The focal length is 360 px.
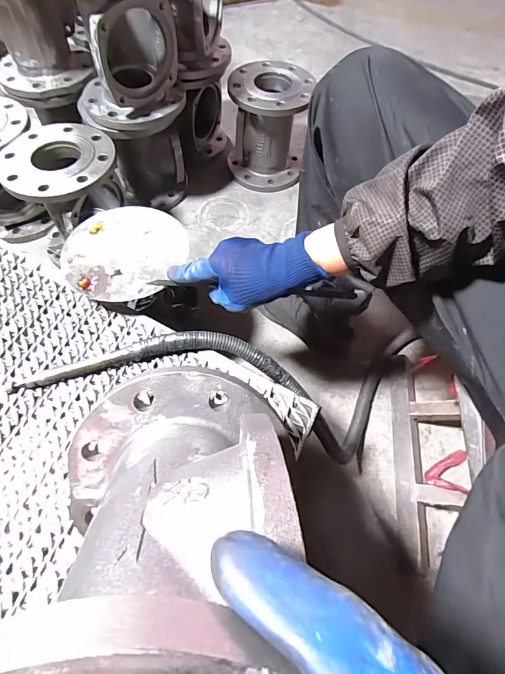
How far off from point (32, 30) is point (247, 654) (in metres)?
0.865

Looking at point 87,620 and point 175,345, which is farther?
point 175,345

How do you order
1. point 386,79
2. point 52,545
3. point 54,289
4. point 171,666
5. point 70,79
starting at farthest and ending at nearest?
point 70,79, point 54,289, point 52,545, point 386,79, point 171,666

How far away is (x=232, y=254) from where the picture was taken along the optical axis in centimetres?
38.1

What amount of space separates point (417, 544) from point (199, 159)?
88.2 centimetres

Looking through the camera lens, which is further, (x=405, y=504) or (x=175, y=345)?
(x=405, y=504)

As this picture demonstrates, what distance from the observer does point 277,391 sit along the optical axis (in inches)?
17.34

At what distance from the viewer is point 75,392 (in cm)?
43.5

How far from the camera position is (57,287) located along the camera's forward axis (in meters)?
0.491

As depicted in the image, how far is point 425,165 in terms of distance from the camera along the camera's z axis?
288mm

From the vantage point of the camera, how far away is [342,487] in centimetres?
65.9

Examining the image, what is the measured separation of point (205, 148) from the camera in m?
0.907

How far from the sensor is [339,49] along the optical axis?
130.0cm

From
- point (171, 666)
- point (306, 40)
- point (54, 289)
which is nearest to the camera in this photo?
point (171, 666)

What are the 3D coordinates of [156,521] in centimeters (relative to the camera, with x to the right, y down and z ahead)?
(-5.1, 9.4, 20.5)

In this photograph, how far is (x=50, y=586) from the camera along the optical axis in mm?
358

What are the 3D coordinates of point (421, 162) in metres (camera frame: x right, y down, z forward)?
(0.140, -0.146, 0.288)

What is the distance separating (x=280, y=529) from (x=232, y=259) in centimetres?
26.7

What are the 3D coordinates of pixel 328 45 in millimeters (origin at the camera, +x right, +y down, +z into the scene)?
(301, -1159, 1300)

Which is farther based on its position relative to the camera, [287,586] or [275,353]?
[275,353]

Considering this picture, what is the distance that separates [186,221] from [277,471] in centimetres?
73.2

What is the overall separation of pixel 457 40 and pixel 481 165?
161.5 cm

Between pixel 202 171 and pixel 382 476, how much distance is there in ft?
2.505
